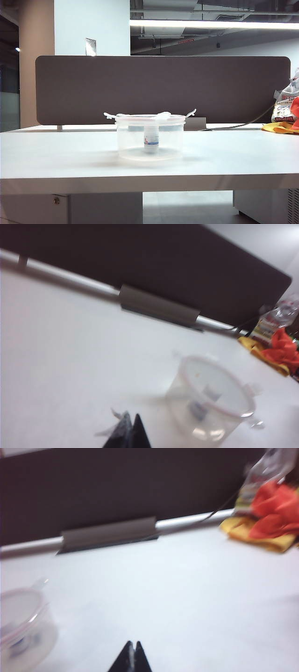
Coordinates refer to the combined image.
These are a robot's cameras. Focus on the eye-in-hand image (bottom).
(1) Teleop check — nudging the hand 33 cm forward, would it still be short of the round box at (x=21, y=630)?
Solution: no
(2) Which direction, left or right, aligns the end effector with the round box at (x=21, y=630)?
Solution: left
